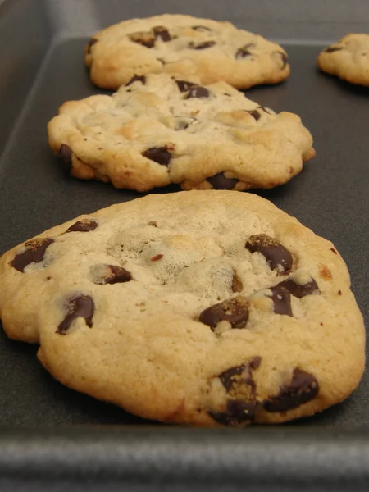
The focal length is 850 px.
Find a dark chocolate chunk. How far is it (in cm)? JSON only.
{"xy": [293, 392], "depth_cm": 16.4}
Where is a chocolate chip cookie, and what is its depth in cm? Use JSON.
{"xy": [179, 138], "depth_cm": 23.7}
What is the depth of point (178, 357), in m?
0.168
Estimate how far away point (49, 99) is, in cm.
28.9
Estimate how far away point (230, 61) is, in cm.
28.7
